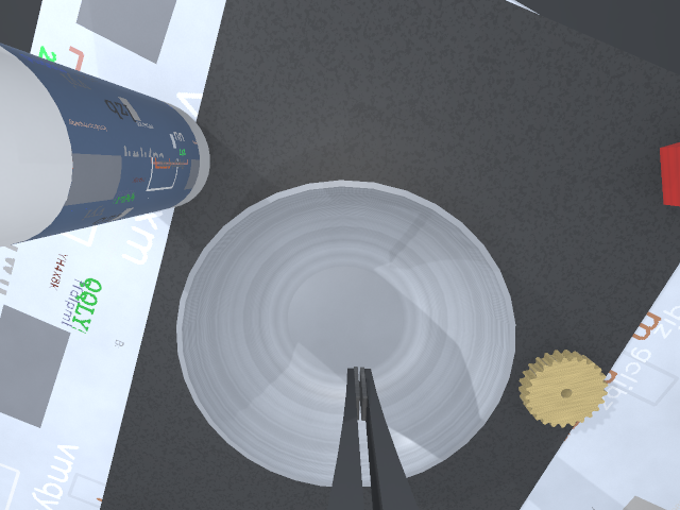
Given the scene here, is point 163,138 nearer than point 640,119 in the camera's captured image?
Yes

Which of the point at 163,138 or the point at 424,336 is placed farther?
the point at 424,336

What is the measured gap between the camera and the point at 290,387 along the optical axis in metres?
0.234

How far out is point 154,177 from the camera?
151 millimetres

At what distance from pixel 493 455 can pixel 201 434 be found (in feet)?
0.712

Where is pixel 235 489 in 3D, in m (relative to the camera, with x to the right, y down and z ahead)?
(-0.082, 0.182, 0.268)

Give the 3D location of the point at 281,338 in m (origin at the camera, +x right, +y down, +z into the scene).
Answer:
(-0.039, 0.056, 0.230)

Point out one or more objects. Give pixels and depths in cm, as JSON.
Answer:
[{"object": "bowl", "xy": [336, 312], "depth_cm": 22.5}, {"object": "gear", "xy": [562, 388], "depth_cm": 22.8}, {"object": "bottle", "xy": [87, 150], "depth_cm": 11.0}]

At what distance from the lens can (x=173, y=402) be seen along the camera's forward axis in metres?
0.250

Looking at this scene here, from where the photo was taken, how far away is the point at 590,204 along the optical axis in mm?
208

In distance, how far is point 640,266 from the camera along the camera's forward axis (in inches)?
8.52

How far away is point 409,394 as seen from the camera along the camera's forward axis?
229 mm

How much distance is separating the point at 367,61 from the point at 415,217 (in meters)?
0.092

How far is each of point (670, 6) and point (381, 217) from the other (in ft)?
3.714

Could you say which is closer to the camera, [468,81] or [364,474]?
[468,81]

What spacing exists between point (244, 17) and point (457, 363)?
23.6 cm

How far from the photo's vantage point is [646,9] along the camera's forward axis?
816 mm

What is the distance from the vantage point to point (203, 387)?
202 mm
